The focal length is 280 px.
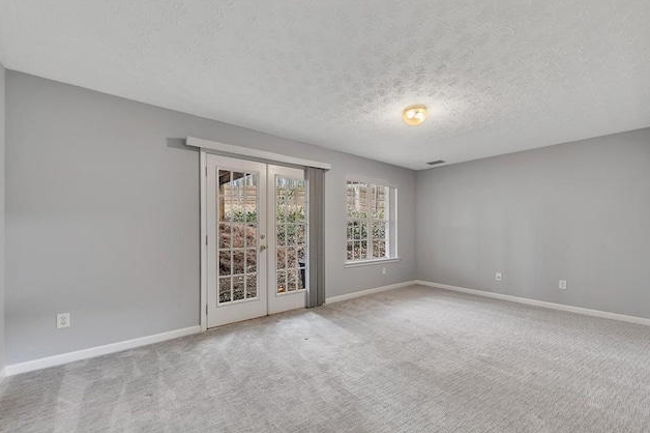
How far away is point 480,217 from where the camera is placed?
5144 mm

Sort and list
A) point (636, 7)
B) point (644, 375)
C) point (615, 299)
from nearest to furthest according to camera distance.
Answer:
point (636, 7) → point (644, 375) → point (615, 299)

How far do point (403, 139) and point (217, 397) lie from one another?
369 centimetres

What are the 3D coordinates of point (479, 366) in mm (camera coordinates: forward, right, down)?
(2477, 1365, 1318)

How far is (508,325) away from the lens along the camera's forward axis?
3.51 meters

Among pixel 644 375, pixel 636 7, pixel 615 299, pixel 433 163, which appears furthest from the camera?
pixel 433 163

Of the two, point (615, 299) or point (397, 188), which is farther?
point (397, 188)

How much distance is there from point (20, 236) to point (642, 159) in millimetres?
6796

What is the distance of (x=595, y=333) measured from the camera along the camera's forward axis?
10.7 ft

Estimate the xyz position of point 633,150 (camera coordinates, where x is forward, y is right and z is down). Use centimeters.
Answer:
(367, 404, -86)

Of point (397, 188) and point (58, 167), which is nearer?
point (58, 167)

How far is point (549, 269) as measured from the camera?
432cm

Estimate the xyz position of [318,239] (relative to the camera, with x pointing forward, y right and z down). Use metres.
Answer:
(4.33, -0.10, 0.36)

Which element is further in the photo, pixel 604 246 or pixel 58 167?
pixel 604 246

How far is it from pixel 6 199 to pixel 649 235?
6854mm

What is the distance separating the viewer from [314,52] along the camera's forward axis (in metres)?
2.08

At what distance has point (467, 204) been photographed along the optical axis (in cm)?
533

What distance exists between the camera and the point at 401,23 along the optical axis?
1782 mm

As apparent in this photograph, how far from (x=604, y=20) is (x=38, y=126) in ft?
14.1

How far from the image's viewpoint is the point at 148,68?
92.1 inches

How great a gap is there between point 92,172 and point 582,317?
6112mm

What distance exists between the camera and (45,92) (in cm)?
249

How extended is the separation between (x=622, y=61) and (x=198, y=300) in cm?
446
